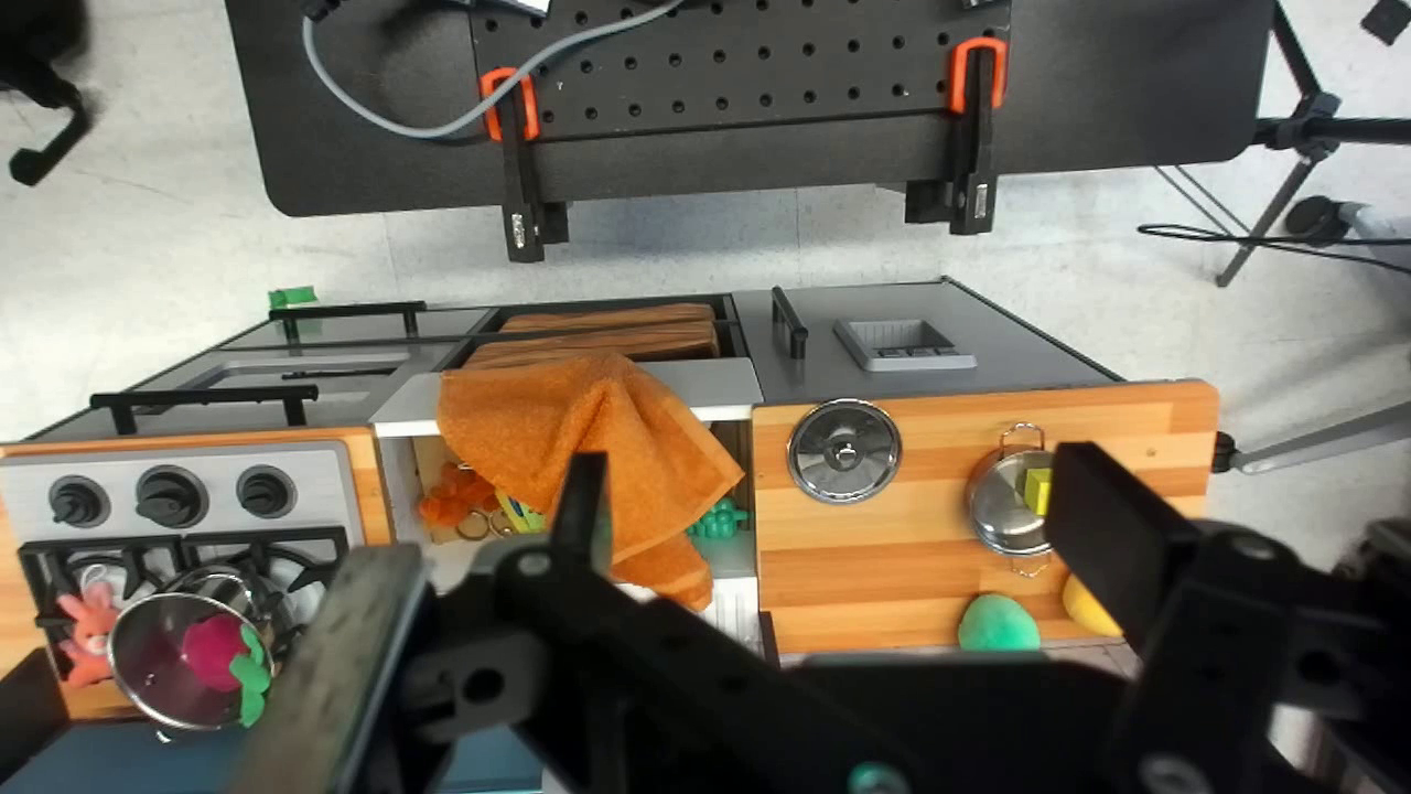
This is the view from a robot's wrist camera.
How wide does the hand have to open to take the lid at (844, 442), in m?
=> Around 0.101 metres
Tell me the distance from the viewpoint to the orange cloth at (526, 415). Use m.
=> Around 0.704 metres
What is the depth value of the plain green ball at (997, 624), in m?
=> Around 0.777 metres
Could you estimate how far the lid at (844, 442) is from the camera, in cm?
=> Around 72.6 centimetres
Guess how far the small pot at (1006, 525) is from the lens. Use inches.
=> Around 29.7 inches
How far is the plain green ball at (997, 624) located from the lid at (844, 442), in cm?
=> Around 24.1 centimetres
